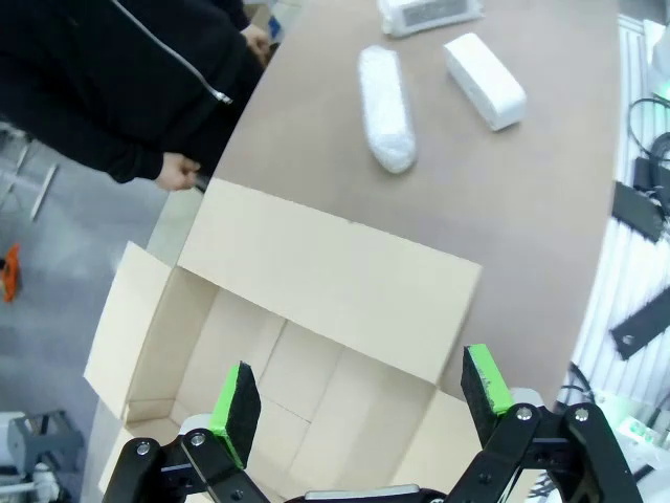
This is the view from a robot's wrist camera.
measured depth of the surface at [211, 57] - 62 centimetres.
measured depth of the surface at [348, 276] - 38 centimetres.
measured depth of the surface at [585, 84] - 44 centimetres.
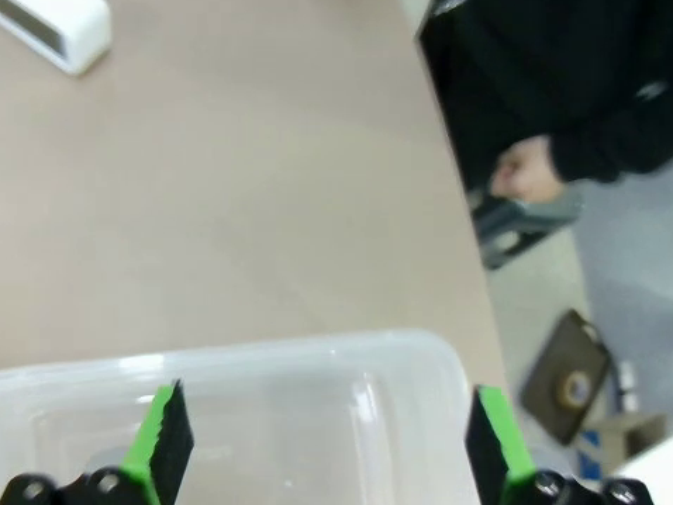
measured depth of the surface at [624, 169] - 54 centimetres.
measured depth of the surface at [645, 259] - 186 centimetres.
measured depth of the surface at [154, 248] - 39 centimetres.
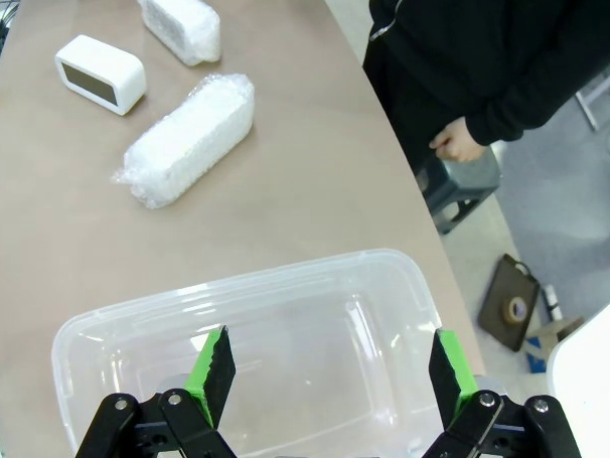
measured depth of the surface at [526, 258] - 160 centimetres.
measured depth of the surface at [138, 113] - 43 centimetres.
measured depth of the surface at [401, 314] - 34 centimetres.
